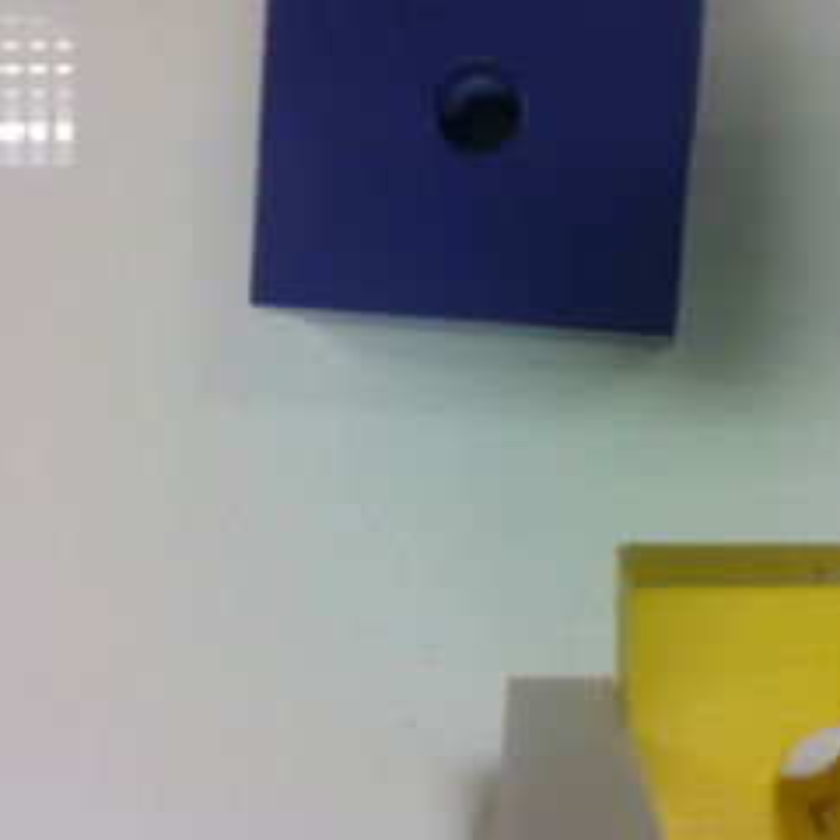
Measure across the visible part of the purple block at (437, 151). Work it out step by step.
Actual size ≈ 7.8 cm
Endpoints: (263, 140), (686, 168)
Size in pixels = √((686 - 263)² + (168 - 140)²) = 424 px
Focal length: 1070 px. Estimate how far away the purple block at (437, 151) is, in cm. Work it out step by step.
Distance from the camera = focal length × actual size / size in pixels = 1070 × 7.8 / 424 = 19.7 cm
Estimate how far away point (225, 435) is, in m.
0.228
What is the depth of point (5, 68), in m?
0.225
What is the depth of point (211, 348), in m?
0.228
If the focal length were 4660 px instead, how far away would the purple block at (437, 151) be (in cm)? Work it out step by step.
Distance from the camera = focal length × actual size / size in pixels = 4660 × 7.8 / 424 = 85.7 cm
